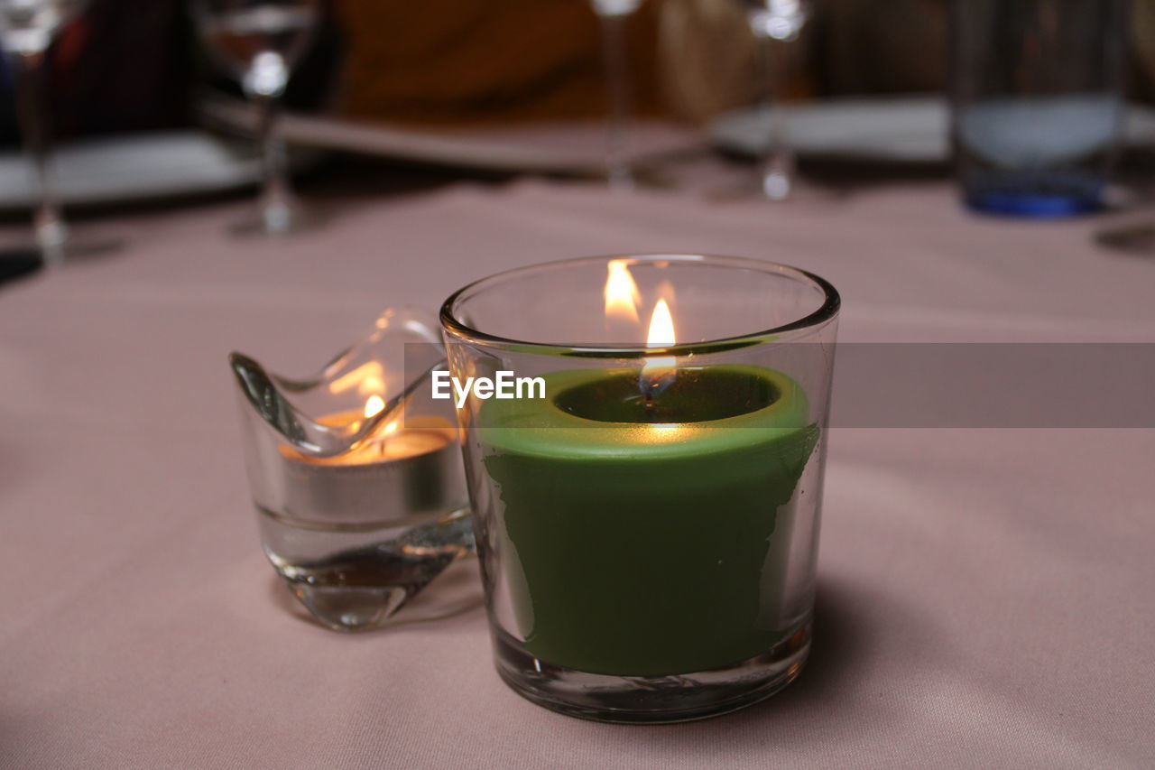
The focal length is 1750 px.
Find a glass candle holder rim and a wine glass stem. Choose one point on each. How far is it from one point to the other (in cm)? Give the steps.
Glass candle holder rim: pixel (642, 347), depth ≈ 31.6 cm
Wine glass stem: pixel (38, 151), depth ≈ 84.2 cm
Offset across the image ≈ 29.1 cm
Depth offset = 84.2 − 31.6 = 52.6 cm
Distance = √(offset across the image² + depth offset²) = √(29.1² + 52.6²) = 60.1 cm
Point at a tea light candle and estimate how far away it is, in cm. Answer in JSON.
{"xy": [375, 473], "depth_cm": 38.2}
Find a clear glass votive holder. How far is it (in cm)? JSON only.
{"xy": [646, 477], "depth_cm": 32.6}
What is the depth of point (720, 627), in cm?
33.7
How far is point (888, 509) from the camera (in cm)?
44.0
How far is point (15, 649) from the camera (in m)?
0.387
